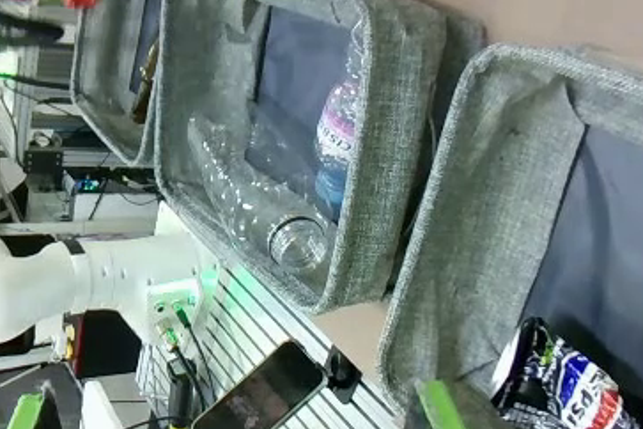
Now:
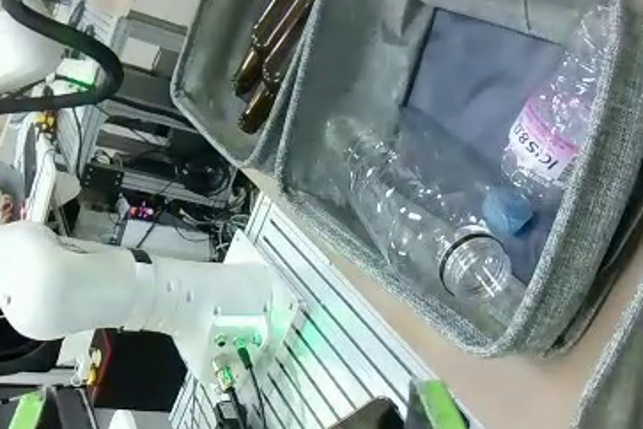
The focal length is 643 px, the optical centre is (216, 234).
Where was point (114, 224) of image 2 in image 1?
[63, 201]
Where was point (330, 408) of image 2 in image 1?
[260, 351]
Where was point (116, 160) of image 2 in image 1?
[55, 139]
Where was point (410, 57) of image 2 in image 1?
[254, 53]
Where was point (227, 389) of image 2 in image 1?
[173, 348]
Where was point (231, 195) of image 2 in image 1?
hidden
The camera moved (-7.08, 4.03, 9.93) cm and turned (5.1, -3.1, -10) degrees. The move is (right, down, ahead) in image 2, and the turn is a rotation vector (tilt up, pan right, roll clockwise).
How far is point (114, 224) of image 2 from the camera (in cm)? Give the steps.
Match in image 1: (63, 201)
Lens distortion: small
Corrected for the turn = (63, 201) rotated by (-5.1, 3.1, 10) degrees = (102, 235)
Shift in x = 102 - 114 = -12 px
Pixels from centre = 102 - 216 = -114 px
Depth = (focal length × move right - pixels from centre × move ahead) / shift = (643 × (-7.08) - (-114) × 9.93) / (-12) = (-4552.44 - (-1132.02)) / (-12) = -3420.42 / (-12) = 285.0 cm
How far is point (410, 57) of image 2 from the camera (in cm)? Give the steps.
Match in image 1: (254, 53)
Lens distortion: too large to triangulate
Estimated depth ≈ 52.9 cm
